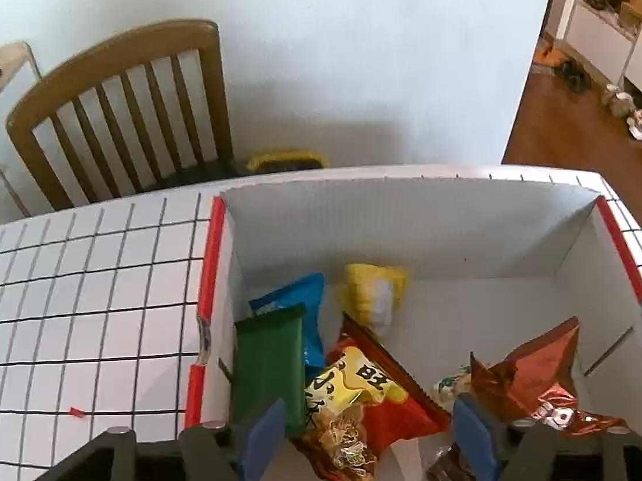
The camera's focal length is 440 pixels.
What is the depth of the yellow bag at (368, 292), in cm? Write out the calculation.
Real span ≈ 4.6 cm
Opposite edges: (343, 283), (399, 305)
Span in the image = √((399 − 343)² + (305 − 283)²) = 60 px
Depth = focal length × real span ÷ span in the image = 440 × 4.6 ÷ 60 = 33.7 cm
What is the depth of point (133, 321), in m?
0.327
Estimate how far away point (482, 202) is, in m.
0.293
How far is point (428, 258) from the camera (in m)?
0.335
